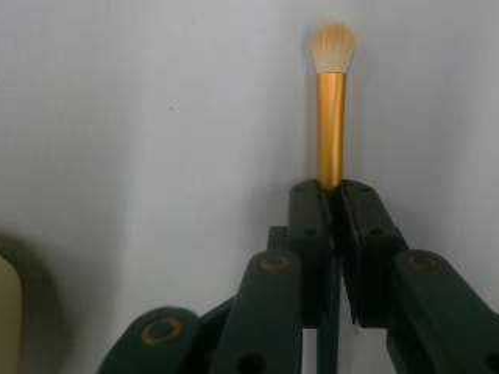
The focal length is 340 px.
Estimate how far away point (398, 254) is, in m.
0.07
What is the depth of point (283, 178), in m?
0.10
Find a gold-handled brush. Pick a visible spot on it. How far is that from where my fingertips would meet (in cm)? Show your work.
Where the fingertips would meet: at (327, 209), depth ≈ 11.4 cm
Gold-handled brush: at (332, 42), depth ≈ 8.2 cm
Ahead = object depth - fingertip depth = 8.2 - 11.4 = -3.2 cm
Right of the fingertips ≈ -0.1 cm
Down from the fingertips ≈ -4.2 cm
Straight-line distance = √(ahead² + right² + down²) = √((-3.2)² + (-0.1)² + (-4.2)²) = 5.3 cm
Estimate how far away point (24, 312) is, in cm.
10.5
